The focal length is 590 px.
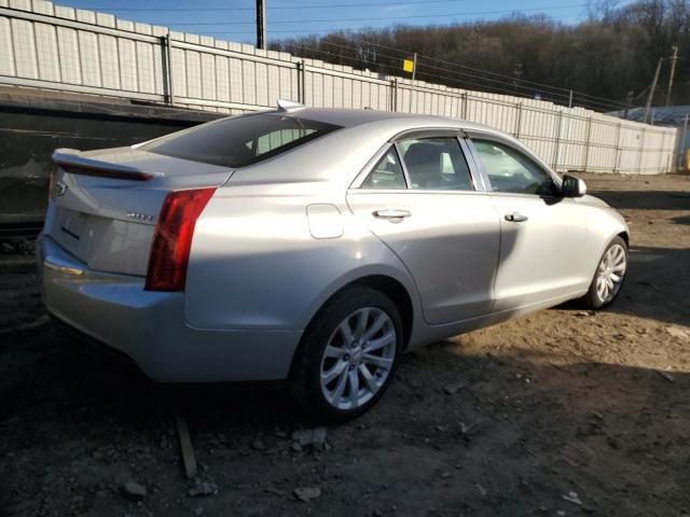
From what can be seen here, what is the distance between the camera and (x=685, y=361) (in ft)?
13.6

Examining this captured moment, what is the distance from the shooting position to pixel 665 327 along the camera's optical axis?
4852 millimetres

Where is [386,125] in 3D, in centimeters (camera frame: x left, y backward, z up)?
(-24, -336, 76)

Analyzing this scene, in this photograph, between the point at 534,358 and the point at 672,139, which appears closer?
the point at 534,358

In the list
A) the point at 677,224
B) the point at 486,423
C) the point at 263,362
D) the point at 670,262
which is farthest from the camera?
the point at 677,224

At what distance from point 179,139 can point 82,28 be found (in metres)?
6.82

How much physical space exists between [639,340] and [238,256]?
3449 mm

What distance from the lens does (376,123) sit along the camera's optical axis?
3.36 meters

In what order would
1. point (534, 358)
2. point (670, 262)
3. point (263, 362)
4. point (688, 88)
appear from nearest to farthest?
1. point (263, 362)
2. point (534, 358)
3. point (670, 262)
4. point (688, 88)

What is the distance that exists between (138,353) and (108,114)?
5.13 m

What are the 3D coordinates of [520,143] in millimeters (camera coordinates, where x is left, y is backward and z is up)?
(-1252, -4215, 820)

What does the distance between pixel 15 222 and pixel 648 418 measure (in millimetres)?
6095

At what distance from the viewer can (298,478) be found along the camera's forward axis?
2.59 m

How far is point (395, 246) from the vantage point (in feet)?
10.0

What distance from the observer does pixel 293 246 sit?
2.65m

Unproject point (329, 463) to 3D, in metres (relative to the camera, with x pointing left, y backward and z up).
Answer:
(0.07, -2.71, -0.94)

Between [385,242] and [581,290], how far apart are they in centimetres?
245

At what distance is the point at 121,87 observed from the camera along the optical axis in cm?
976

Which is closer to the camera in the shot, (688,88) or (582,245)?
(582,245)

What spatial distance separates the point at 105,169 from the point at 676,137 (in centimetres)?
4300

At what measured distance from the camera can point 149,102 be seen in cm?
1016

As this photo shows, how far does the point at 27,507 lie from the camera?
2.28 m

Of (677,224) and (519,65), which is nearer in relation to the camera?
(677,224)
